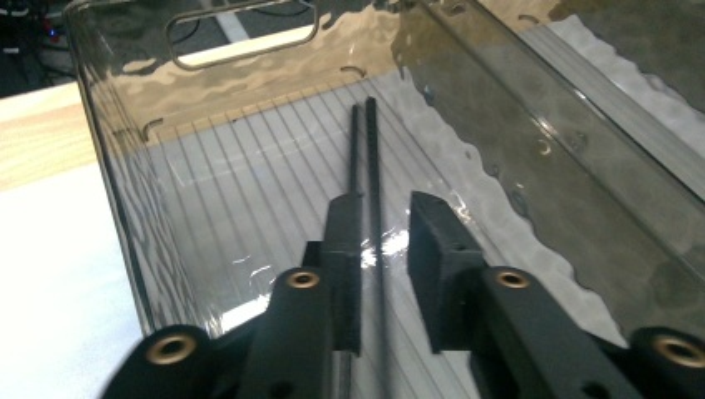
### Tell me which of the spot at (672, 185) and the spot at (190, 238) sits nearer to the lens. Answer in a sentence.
Between the spot at (672, 185) and the spot at (190, 238), the one that comes first in depth is the spot at (672, 185).

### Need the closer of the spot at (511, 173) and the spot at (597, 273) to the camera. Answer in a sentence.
Of the spot at (511, 173) and the spot at (597, 273), nearest the camera position is the spot at (597, 273).

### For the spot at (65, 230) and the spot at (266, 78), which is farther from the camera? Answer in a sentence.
Between the spot at (266, 78) and the spot at (65, 230), the one that lies farther from the camera is the spot at (266, 78).

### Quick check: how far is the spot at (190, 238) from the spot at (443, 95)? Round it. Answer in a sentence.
In the real scene, the spot at (190, 238) and the spot at (443, 95) are separated by 6 inches, point to point.

